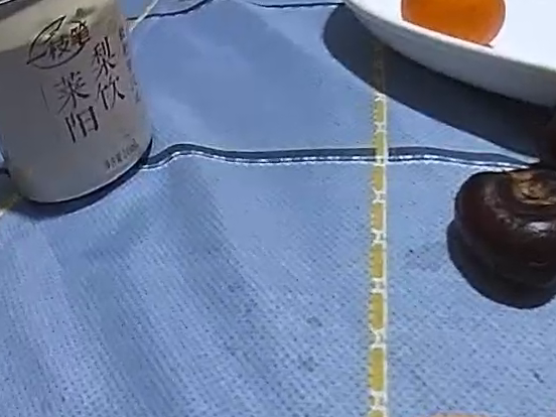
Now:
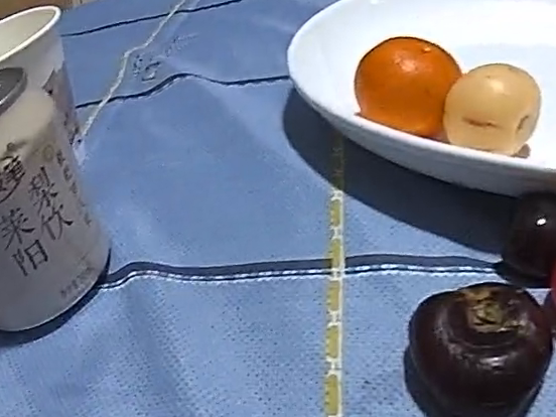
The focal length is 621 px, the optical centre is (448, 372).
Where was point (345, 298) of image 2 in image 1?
[389, 181]
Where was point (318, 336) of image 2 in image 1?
[363, 211]
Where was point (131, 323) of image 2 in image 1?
[173, 195]
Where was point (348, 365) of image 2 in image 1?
[392, 236]
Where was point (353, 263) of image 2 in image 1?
[396, 153]
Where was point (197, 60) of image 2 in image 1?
out of view
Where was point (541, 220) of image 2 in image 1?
out of view
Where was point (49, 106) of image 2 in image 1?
out of view
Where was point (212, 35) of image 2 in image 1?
out of view
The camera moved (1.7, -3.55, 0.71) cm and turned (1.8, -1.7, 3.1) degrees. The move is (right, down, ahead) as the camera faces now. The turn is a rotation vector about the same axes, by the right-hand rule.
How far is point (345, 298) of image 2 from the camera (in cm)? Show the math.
Same point in image 1: (389, 181)
Lens distortion: too large to triangulate
Depth ≈ 21.3 cm
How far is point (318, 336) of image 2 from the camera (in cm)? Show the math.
Same point in image 1: (363, 211)
Lens distortion: small
With the camera's turn undone = (363, 211) rotated by (-1.8, 1.7, -3.1) degrees = (374, 236)
Shift in y = 236 - 336 = -100 px
Pixels from centre = 236 - 372 = -136 px
Depth = (focal length · move down - pixels from centre · move ahead) / shift = (621 · (-3.55) - (-136) · 0.71) / (-100) = (-2204.55 - (-96.56)) / (-100) = -2107.99 / (-100) = 21.1 cm
